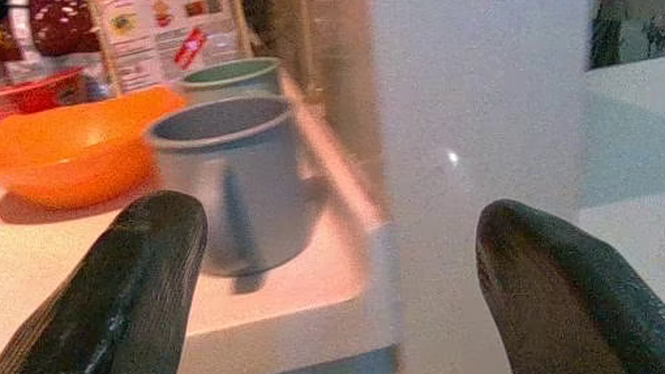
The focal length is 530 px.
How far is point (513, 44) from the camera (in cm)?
21.4
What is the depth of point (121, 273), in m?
0.069
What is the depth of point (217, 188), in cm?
26.1
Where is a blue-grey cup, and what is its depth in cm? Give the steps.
Pixel: (224, 84)
Opposite edges: (180, 85), (278, 74)
Apparent size = √((278 - 180)² + (85 - 74)²) = 99 px
Actual size ≈ 7.6 cm
Distance from the camera = focal length × actual size / apparent size = 530 × 7.6 / 99 = 40.7 cm
